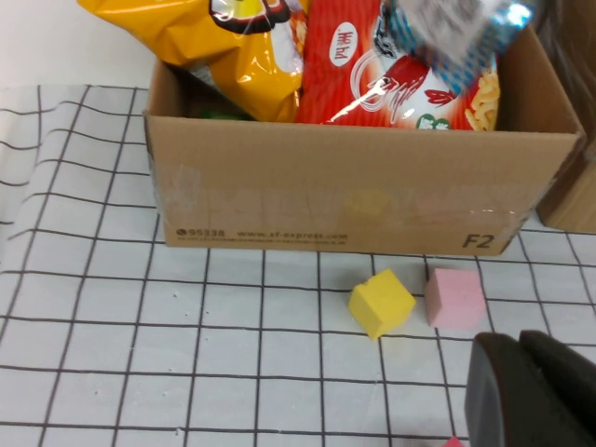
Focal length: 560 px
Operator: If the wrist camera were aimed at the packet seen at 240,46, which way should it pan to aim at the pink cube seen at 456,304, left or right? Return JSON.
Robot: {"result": "right"}
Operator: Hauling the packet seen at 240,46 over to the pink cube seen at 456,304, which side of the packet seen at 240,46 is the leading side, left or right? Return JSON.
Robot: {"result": "right"}
